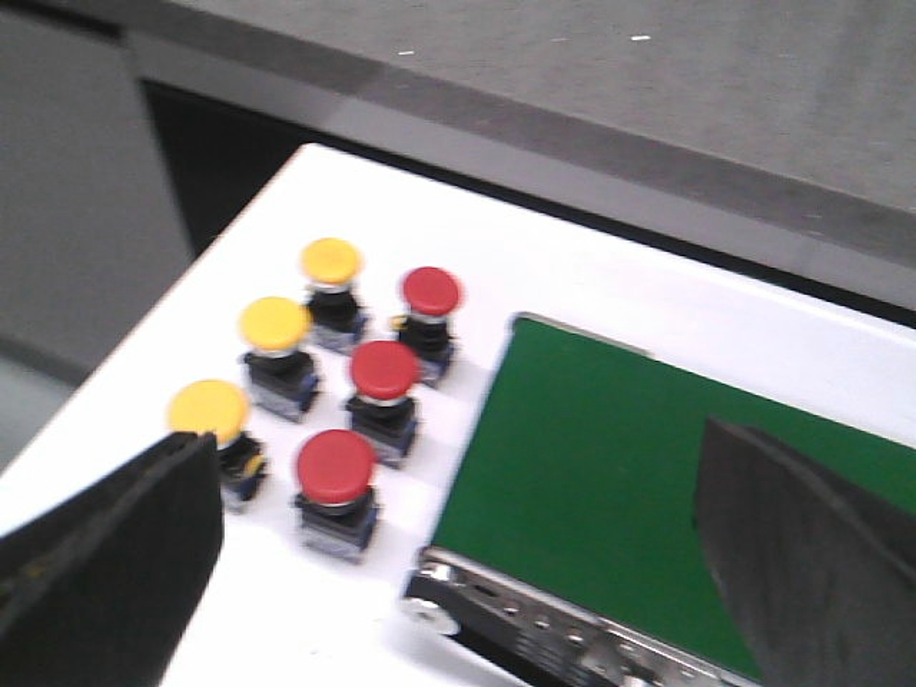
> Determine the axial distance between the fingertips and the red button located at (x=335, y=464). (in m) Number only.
0.19
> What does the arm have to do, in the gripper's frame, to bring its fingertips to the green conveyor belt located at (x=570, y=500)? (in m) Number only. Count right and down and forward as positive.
[0.06, 0.13, 0.19]
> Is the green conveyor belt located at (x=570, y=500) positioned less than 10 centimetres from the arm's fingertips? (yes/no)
no
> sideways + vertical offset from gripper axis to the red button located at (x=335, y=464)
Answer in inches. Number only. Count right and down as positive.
[-2, 4]
